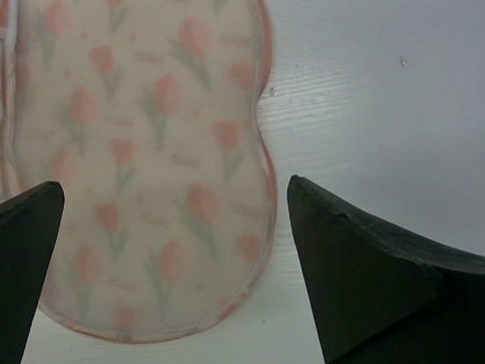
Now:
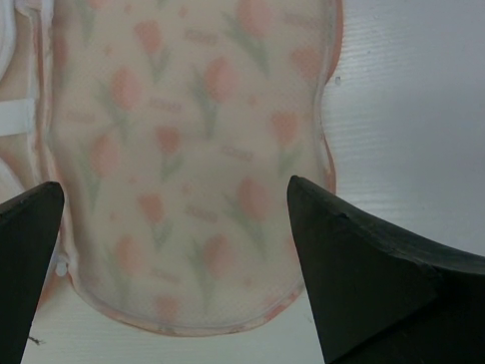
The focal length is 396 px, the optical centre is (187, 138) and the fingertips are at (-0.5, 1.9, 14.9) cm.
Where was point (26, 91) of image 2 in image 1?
out of view
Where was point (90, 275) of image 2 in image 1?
[50, 287]
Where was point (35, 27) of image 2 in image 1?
out of view
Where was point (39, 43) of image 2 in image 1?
[3, 68]
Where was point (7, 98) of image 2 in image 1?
out of view
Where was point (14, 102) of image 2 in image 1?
out of view
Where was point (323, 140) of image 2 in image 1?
[262, 144]
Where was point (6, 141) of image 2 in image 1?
out of view
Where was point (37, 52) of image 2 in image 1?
[1, 76]
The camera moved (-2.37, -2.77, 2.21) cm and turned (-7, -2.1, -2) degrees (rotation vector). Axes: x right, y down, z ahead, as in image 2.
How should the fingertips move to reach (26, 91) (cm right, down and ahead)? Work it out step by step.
Match in image 1: out of view, so can't triangulate
Estimated depth ~ 26.8 cm
Right of the camera = (x - centre x) * depth / focal length = (26 - 187) * 26.8 / 396 = -10.9 cm
Down from the camera = (y - centre y) * depth / focal length = (91 - 138) * 26.8 / 396 = -3.2 cm
From the fingertips = (right, down, depth) - fingertips = (-10.9, -3.2, 26.8) - (-0.5, 1.9, 14.9) = (-10.4, -5.1, 11.9) cm
Would the fingertips close on that exact spot? no
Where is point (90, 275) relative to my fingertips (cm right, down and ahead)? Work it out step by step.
Match in image 1: (50, 287)
Lens distortion: small
Corrected for the turn = (50, 287) rotated by (7, 2.1, 2) degrees = (67, 228)
Shift in y = 228 - 275 = -47 px
Pixels from centre = 228 - 138 = 90 px
Depth = (focal length * move down - pixels from centre * move ahead) / shift = (396 * (-2.77) - 90 * 2.21) / (-47) = (-1096.92 - 198.9) / (-47) = -1295.82 / (-47) = 27.6 cm
Right of the camera ~ -6.9 cm
Down from the camera ~ 9.7 cm
From the fingertips = (right, down, depth) - fingertips = (-6.9, 9.7, 27.6) - (-0.5, 1.9, 14.9) = (-6.4, 7.8, 12.7) cm
Would the fingertips close on that exact spot? no
